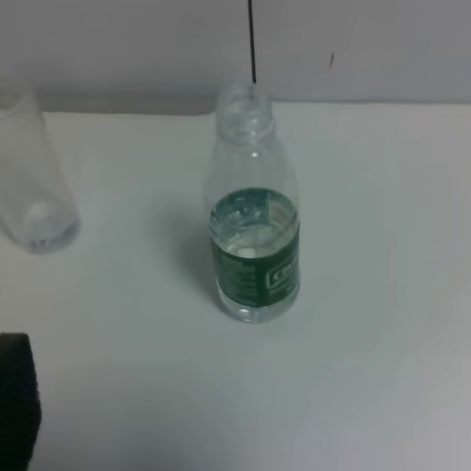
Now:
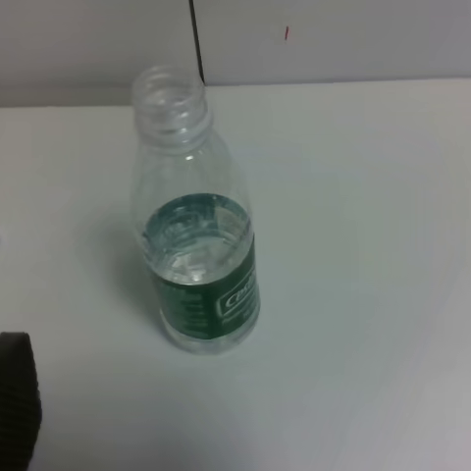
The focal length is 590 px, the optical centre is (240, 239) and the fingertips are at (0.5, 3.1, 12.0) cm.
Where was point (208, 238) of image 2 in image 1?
[259, 226]
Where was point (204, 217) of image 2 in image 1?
[258, 208]
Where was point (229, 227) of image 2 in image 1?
[277, 217]
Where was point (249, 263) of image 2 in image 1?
[294, 245]
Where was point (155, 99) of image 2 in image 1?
[233, 109]
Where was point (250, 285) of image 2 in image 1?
[294, 264]
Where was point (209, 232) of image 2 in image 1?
[260, 220]
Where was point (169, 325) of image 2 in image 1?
[223, 294]
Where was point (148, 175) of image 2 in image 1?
[221, 166]
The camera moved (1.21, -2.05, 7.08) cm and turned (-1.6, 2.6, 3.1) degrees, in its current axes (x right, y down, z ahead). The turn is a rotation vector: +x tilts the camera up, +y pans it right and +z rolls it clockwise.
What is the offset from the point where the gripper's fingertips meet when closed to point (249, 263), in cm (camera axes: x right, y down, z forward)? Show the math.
Same point in image 1: (294, 245)
Lens distortion: small
Without the rotation = (294, 245) rotated by (1.6, -2.6, -3.1) degrees = (267, 226)
Shift in y = 226 - 263 = -37 px
Pixels from centre = 226 - 239 = -13 px
Depth = (focal length * move down - pixels from centre * move ahead) / shift = (590 * (-2.05) - (-13) * 7.08) / (-37) = (-1209.5 - (-92.04)) / (-37) = -1117.46 / (-37) = 30.2 cm
Right of the camera = (x - centre x) * depth / focal length = (249 - 240) * 30.2 / 590 = 0.5 cm
Down from the camera = (y - centre y) * depth / focal length = (263 - 239) * 30.2 / 590 = 1.2 cm
From the fingertips = (right, down, depth) - fingertips = (0.5, 1.2, 30.2) - (0.5, 3.1, 12.0) = (0.0, -1.9, 18.2) cm
Between the fingers? no
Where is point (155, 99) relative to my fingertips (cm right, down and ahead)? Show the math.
Same point in image 1: (233, 109)
Lens distortion: small
Without the rotation = (233, 109) rotated by (1.6, -2.6, -3.1) degrees = (199, 93)
Shift in x = 199 - 155 = 44 px
Pixels from centre = 199 - 240 = -41 px
Depth = (focal length * move right - pixels from centre * move ahead) / shift = (590 * 1.21 - (-41) * 7.08) / 44 = (713.9 - (-290.28)) / 44 = 1004.18 / 44 = 22.8 cm
Right of the camera = (x - centre x) * depth / focal length = (155 - 240) * 22.8 / 590 = -3.3 cm
Down from the camera = (y - centre y) * depth / focal length = (99 - 239) * 22.8 / 590 = -5.4 cm
From the fingertips = (right, down, depth) - fingertips = (-3.3, -5.4, 22.8) - (0.5, 3.1, 12.0) = (-3.8, -8.5, 10.8) cm
Between the fingers? no
